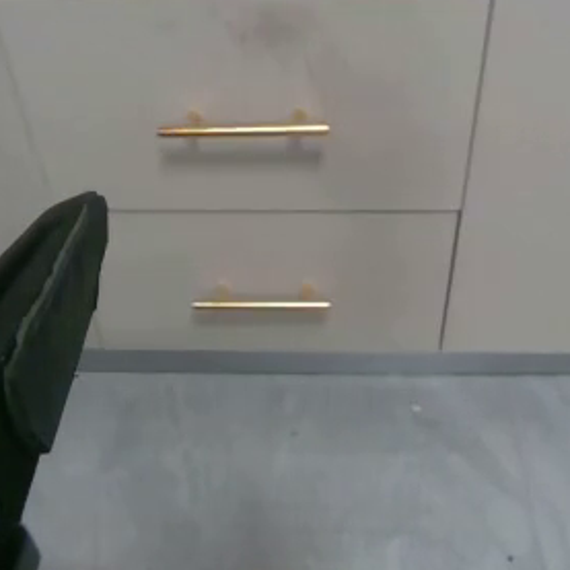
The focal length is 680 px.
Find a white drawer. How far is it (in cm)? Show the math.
Pixel: (363, 58)
Edges: (25, 99), (474, 99)
Apparent span = 474 − 25 = 449 px
Actual span ≈ 40.7 cm
Distance = focal length × actual span ÷ apparent span = 680 × 40.7 ÷ 449 = 61.6 cm
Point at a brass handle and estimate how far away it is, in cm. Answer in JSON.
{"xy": [299, 126], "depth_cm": 62.7}
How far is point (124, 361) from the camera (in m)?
0.869
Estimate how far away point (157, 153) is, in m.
0.652
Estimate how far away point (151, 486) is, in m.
0.744
